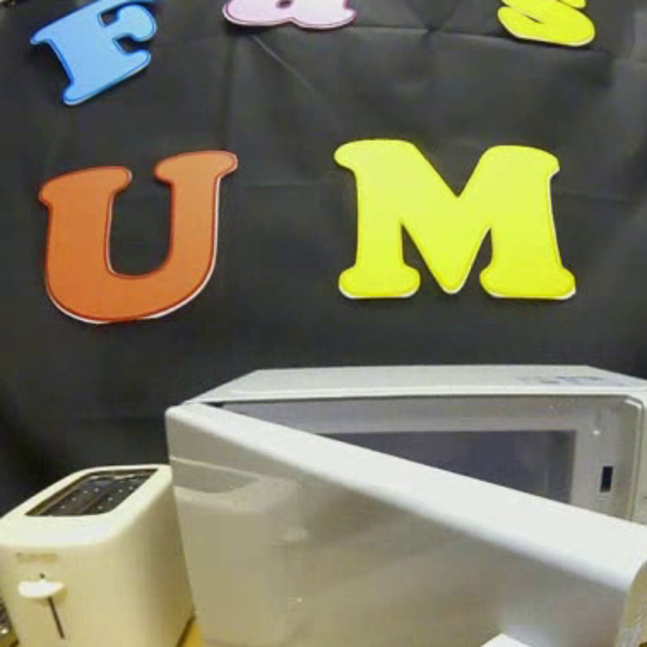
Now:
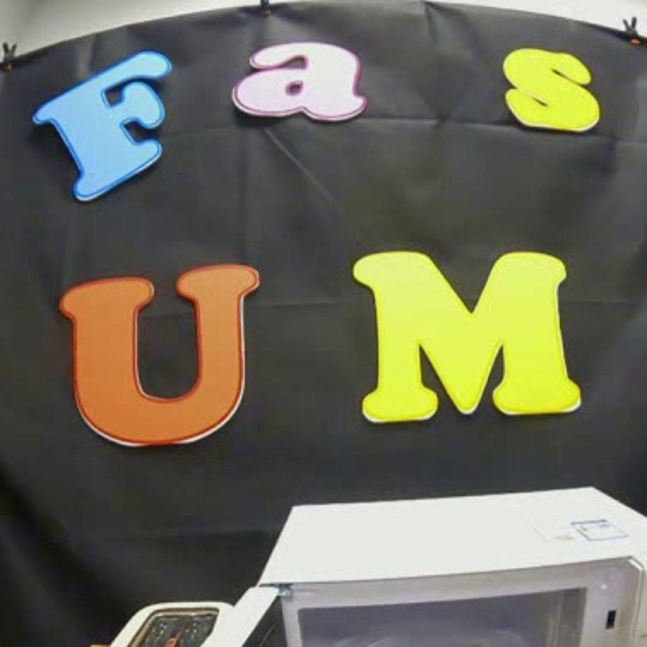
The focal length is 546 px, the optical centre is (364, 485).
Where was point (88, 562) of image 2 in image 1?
[40, 439]
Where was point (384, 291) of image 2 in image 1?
[365, 174]
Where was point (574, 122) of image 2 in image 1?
[568, 37]
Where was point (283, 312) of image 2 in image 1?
[260, 193]
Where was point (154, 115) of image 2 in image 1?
[146, 30]
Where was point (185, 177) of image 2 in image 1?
[172, 79]
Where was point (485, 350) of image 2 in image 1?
[472, 232]
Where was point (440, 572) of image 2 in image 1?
[394, 391]
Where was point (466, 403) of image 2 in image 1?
[451, 283]
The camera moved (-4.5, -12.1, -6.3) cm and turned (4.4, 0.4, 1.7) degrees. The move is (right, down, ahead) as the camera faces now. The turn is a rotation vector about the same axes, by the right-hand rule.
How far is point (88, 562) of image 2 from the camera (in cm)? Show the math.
Same point in image 1: (40, 439)
Lens distortion: too large to triangulate
Estimated depth ≈ 76.7 cm
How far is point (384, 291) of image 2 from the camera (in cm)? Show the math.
Same point in image 1: (365, 174)
Lens distortion: too large to triangulate
Estimated depth ≈ 76.1 cm
